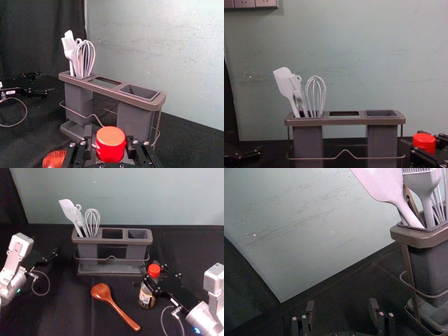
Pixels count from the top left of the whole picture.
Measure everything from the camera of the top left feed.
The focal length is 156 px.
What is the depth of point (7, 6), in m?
0.738
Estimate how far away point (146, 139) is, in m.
0.283
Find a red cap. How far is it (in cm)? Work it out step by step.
Pixel: (110, 143)
Edges: (95, 144), (126, 144)
Span in the image = 126 - 95 = 31 px
True span: about 2.8 cm
Depth = focal length * true span / span in the image = 156 * 2.8 / 31 = 14.1 cm
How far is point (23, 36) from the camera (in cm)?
81.8
